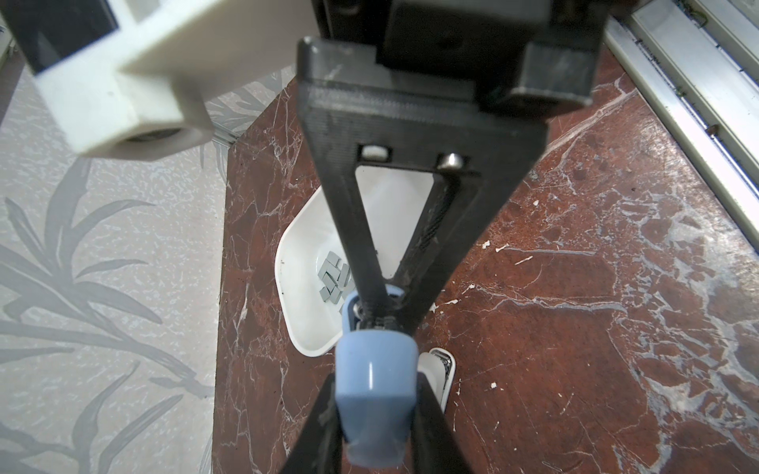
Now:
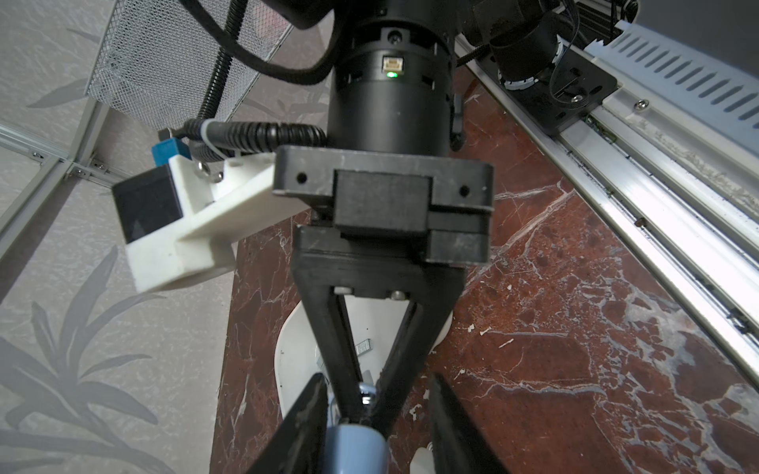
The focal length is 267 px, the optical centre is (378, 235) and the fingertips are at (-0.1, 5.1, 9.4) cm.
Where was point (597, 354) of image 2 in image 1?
[625, 274]
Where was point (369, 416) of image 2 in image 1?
[397, 311]
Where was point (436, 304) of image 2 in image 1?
[502, 176]
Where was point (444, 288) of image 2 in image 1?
[516, 153]
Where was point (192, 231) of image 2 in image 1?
[140, 55]
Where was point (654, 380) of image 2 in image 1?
[685, 300]
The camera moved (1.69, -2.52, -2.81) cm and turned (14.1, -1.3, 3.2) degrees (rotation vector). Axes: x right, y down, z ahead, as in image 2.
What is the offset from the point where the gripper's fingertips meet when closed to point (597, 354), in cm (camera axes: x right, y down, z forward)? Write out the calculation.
Match in image 1: (625, 274)
Lens distortion: small
With the camera's turn undone = (625, 274) rotated by (-14.1, 1.3, -3.2) degrees = (657, 331)
Disparity in x = 657 − 597 = 60 px
Pixels from centre = 657 − 378 = 279 px
Depth = (focal length × move right − pixels from centre × move ahead) / disparity = (267 × 1.69 − 279 × (-2.81)) / 60 = (451.23 − (-783.99)) / 60 = 1235.22 / 60 = 20.6 cm
Right of the camera ≈ 17.0 cm
Down from the camera ≈ 8.7 cm
Offset = (right, down, depth) − fingertips = (17.0, 8.7, 20.6) − (-0.1, 5.1, 9.4) = (17.1, 3.6, 11.2) cm
Would the fingertips close on that exact spot? no
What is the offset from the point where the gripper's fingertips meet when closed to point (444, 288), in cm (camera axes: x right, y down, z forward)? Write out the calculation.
Match in image 1: (516, 153)
Lens distortion: small
With the camera's turn undone = (516, 153) rotated by (-14.1, 1.3, -3.2) degrees = (514, 213)
Disparity in y = 213 − 288 = -75 px
Pixels from centre = 213 − 235 = -22 px
Depth = (focal length × move down − pixels from centre × move ahead) / disparity = (267 × (-2.52) − (-22) × (-2.81)) / (-75) = (-672.84 − 61.82) / (-75) = -734.66 / (-75) = 9.8 cm
Right of the camera = (x − centre x) × depth / focal length = (444 − 378) × 9.8 / 267 = 2.4 cm
Down from the camera = (y − centre y) × depth / focal length = (288 − 235) × 9.8 / 267 = 1.9 cm
Offset = (right, down, depth) − fingertips = (2.4, 1.9, 9.8) − (-0.1, 5.1, 9.4) = (2.5, -3.2, 0.4) cm
Would the fingertips close on that exact spot? no
